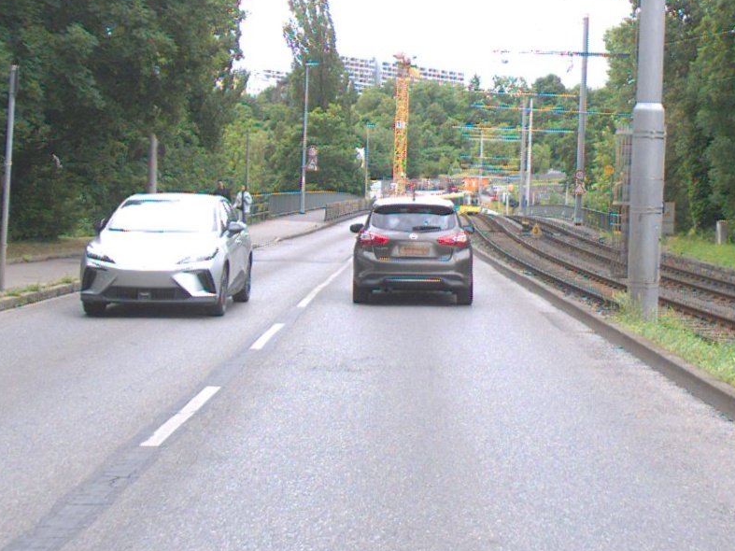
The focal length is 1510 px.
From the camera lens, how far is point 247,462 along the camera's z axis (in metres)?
8.75

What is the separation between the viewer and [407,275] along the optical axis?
21.0 meters

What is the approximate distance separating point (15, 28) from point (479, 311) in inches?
547

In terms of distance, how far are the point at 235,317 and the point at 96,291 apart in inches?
182

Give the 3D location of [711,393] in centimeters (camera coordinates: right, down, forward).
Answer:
(268, 88, 1173)

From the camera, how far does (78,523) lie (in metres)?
7.18

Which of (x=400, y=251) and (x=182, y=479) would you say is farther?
(x=400, y=251)

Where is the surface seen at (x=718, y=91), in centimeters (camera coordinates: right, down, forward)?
(1303, -650, 5515)

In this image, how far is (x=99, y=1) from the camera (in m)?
31.6

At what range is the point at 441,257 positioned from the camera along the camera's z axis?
21.1 meters

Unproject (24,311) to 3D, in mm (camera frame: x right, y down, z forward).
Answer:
(-4298, 424, 19239)

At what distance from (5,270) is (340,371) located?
13499 millimetres

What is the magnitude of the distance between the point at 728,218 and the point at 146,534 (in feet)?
169

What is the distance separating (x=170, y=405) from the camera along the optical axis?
1100cm

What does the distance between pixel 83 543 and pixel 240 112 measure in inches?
2614

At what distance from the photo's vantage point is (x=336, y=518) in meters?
7.28

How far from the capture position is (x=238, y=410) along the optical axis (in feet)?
35.7

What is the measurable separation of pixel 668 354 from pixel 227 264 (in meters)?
7.61

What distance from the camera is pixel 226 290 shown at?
19.8 meters
